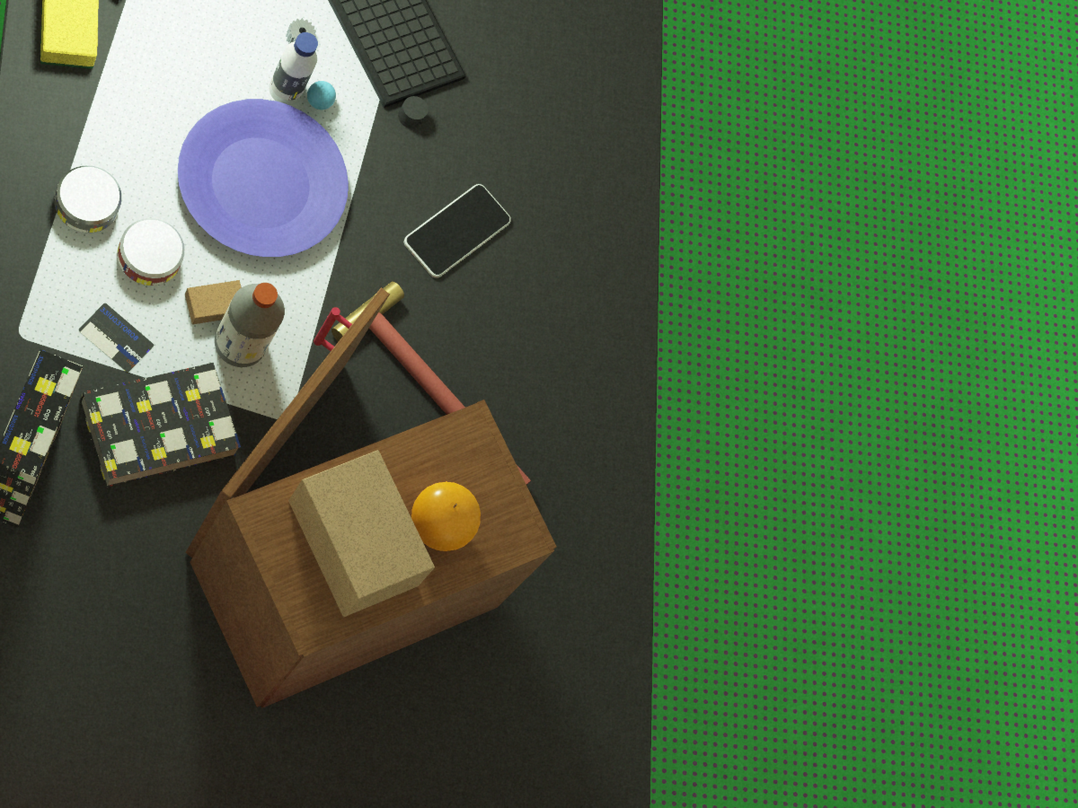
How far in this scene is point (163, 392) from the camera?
11.345 feet

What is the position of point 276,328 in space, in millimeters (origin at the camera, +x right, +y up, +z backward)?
(-336, 97, -3437)

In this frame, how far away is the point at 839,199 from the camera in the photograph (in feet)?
15.37

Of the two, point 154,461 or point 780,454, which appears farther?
point 780,454

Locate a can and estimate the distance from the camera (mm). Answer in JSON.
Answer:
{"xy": [151, 251], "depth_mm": 3519}

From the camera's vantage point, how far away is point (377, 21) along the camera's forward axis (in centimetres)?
375.5

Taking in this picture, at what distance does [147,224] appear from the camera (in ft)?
11.58

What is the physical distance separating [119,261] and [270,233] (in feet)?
0.69

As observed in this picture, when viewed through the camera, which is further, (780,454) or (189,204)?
(780,454)

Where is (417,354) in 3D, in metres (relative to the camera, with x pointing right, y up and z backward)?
(-0.163, 0.067, -3.595)

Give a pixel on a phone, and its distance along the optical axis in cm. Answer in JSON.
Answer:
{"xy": [457, 231], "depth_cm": 368.7}

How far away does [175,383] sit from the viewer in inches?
136.50

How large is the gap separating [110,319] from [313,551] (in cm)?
51.0

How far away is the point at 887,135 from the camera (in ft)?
15.61

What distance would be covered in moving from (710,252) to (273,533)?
1.56 metres

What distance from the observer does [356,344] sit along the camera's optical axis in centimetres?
344.2

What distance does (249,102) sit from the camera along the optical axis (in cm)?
364.7

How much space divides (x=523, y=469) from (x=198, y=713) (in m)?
0.56

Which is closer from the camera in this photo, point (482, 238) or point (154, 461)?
point (154, 461)
